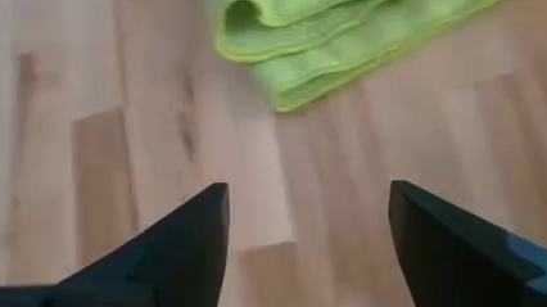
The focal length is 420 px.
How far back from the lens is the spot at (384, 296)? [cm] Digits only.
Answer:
19.8
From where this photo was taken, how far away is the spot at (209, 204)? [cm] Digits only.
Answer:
9.1
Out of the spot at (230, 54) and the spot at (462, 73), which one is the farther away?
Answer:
spot at (230, 54)
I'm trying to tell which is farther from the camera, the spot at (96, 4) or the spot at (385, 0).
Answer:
spot at (96, 4)
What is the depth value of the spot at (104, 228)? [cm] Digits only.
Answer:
24.5
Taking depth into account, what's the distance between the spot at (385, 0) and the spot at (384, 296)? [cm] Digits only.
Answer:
15.3
